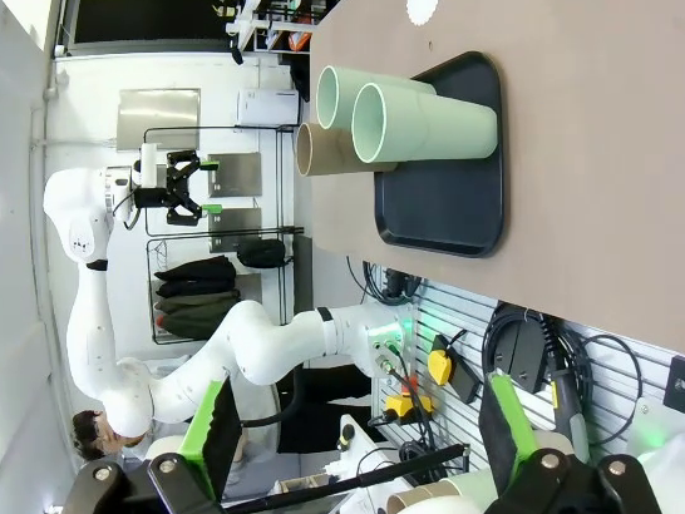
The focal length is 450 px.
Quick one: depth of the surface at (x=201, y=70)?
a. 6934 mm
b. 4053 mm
b. 4053 mm

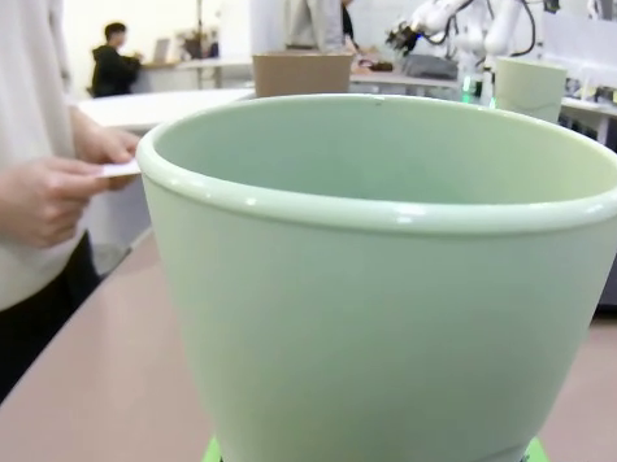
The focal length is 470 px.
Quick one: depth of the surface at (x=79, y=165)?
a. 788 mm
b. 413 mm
b. 413 mm

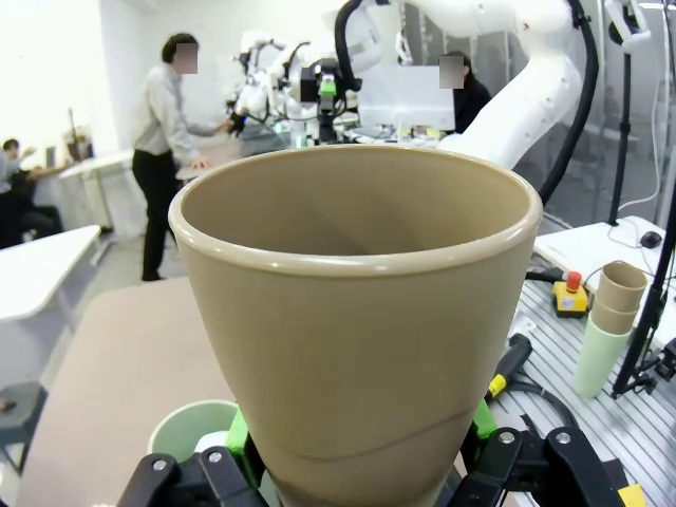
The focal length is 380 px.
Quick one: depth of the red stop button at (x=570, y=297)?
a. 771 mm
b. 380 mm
a. 771 mm

